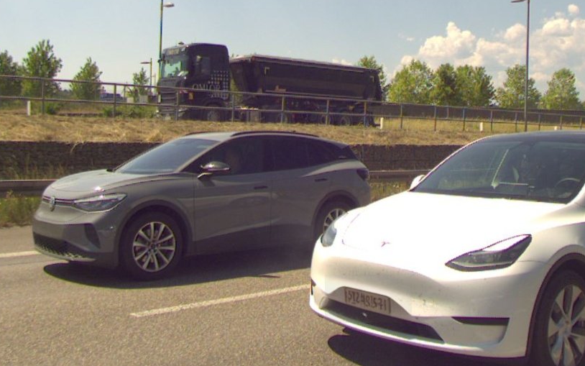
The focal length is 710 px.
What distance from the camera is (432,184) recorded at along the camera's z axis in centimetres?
618

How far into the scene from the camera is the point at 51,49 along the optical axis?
2605 inches

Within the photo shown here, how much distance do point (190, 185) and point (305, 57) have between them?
25.0 metres

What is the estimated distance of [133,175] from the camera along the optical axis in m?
8.46

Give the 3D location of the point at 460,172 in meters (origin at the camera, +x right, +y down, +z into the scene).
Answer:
(1.49, -0.09, 6.35)

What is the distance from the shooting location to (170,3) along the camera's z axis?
34.8 metres

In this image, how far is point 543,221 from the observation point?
4735mm

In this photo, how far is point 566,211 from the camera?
16.0 feet

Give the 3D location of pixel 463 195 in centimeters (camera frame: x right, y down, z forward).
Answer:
(133, 9, 555)

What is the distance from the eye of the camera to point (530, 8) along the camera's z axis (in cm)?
3220

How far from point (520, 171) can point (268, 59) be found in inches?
947

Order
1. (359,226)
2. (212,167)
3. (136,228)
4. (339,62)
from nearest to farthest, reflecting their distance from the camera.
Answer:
(359,226), (136,228), (212,167), (339,62)

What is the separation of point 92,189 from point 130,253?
3.13ft

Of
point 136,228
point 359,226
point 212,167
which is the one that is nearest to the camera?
point 359,226

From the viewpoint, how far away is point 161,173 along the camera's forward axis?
8.35m

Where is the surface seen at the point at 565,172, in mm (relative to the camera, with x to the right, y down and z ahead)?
(2850, -106, 7455)

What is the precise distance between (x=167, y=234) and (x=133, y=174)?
3.32 feet

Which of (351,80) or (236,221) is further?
(351,80)

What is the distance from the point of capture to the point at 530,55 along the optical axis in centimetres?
3234

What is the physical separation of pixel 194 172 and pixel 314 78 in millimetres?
24577

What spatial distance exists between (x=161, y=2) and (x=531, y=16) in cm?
1782

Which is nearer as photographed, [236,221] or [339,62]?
[236,221]
